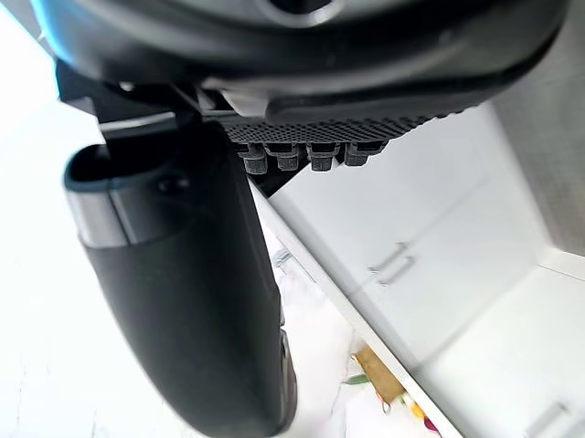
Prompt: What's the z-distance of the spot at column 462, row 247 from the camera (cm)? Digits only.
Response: 87.2

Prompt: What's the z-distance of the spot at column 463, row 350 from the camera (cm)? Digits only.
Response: 93.8

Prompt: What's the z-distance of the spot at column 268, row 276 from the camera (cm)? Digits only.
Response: 6.9

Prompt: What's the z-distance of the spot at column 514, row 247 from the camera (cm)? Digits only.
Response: 91.1

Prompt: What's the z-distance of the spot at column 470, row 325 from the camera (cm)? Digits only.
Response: 92.5

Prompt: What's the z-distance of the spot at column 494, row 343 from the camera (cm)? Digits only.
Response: 92.4

